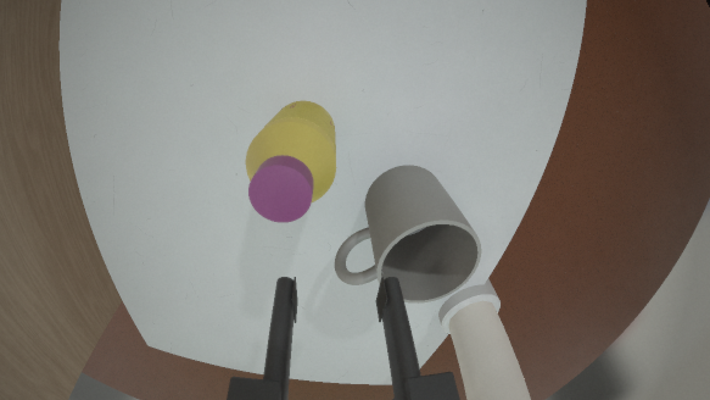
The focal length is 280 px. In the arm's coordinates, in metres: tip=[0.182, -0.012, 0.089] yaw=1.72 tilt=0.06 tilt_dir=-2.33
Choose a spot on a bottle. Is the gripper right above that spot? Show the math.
Bottle: at (290, 161)
Spot straight below the gripper: (336, 185)
Offset right in the image ≈ -0.025 m
Offset up in the image ≈ 0.063 m
Image right, in the arm's axes = (cos(yaw), sin(yaw)) = (cos(1.72), sin(1.72)) = (-0.149, 0.989)
Image up, in the arm's axes = (-sin(yaw), cos(yaw)) = (-0.989, -0.149)
Move = offset right × image right + offset up × image up = -0.025 × (-0.149, 0.989) + 0.063 × (-0.989, -0.149) = (-0.059, -0.034) m
Goal = tip + move = (0.182, -0.012) + (-0.059, -0.034) = (0.123, -0.046) m
Distance to move = √((-0.059)² + (-0.034)²) = 0.068 m
Lined up (within 0.02 m)? 0.068 ≥ 0.02, so no
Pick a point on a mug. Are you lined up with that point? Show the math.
Mug: at (420, 253)
Spot straight below the gripper: (336, 185)
Offset right in the image ≈ 0.080 m
Offset up in the image ≈ -0.048 m
Image right, in the arm's axes = (cos(yaw), sin(yaw)) = (cos(1.72), sin(1.72)) = (-0.149, 0.989)
Image up, in the arm's axes = (-sin(yaw), cos(yaw)) = (-0.989, -0.149)
Move = offset right × image right + offset up × image up = 0.080 × (-0.149, 0.989) + (-0.048) × (-0.989, -0.149) = (0.036, 0.086) m
Goal = tip + move = (0.182, -0.012) + (0.036, 0.086) = (0.218, 0.074) m
Distance to move = √(0.036² + 0.086²) = 0.093 m
Lined up (within 0.02 m)? 0.093 ≥ 0.02, so no
